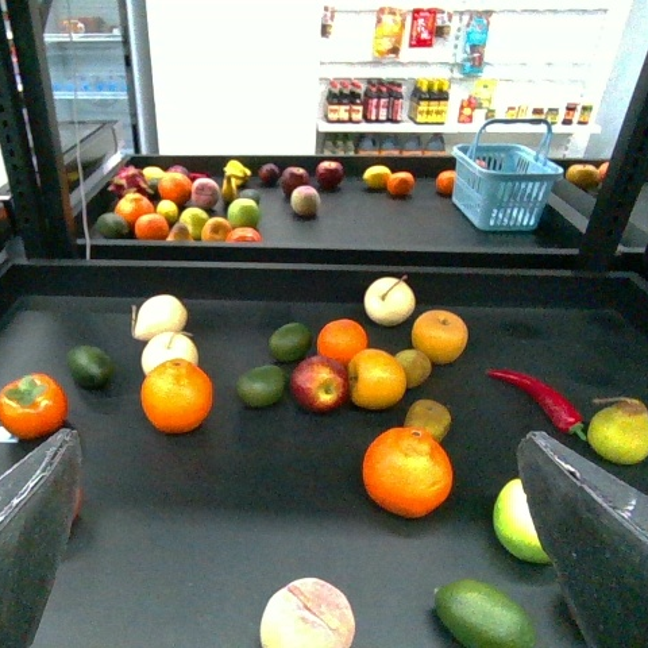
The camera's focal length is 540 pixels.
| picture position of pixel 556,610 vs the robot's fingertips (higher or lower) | lower |
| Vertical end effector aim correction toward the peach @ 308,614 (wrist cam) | down |
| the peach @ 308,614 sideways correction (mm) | right 40 |
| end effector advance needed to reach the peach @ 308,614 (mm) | 198 |
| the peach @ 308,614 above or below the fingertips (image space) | below |
